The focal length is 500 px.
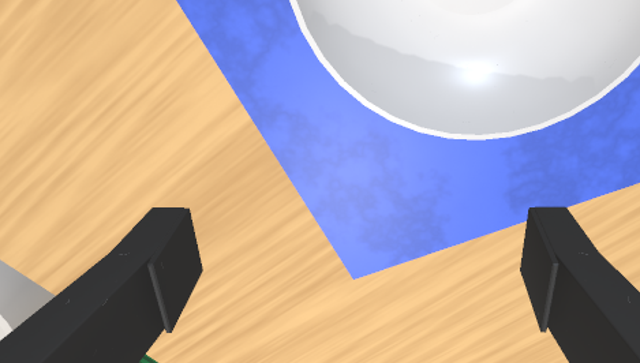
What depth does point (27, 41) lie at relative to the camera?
0.991 ft

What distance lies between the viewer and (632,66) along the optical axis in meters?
0.215

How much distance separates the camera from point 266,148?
1.054 feet

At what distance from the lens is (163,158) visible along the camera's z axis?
33.5 cm

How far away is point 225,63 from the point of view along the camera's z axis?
29.1 cm

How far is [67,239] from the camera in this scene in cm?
38.1

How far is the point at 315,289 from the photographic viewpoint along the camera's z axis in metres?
0.383

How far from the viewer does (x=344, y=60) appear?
24.3 cm

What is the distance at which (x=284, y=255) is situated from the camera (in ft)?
1.209
